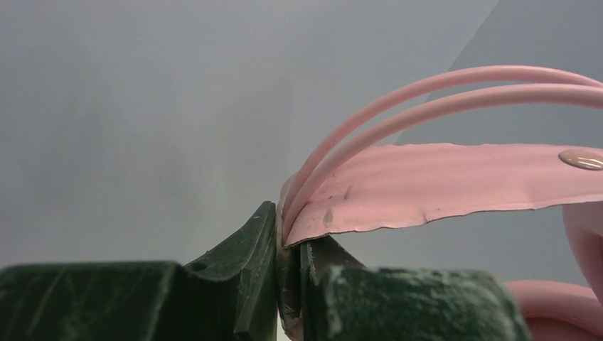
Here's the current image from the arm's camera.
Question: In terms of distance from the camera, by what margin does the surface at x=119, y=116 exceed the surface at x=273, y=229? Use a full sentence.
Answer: The depth gap between the surface at x=273, y=229 and the farther surface at x=119, y=116 is 0.190 meters.

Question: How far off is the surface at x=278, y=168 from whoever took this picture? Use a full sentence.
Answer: Looking through the camera, the surface at x=278, y=168 is about 0.478 meters away.

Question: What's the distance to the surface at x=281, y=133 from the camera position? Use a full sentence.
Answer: Seen from the camera, the surface at x=281, y=133 lies at a depth of 0.430 meters.

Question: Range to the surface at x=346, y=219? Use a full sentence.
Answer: The estimated depth of the surface at x=346, y=219 from the camera is 0.093 meters.

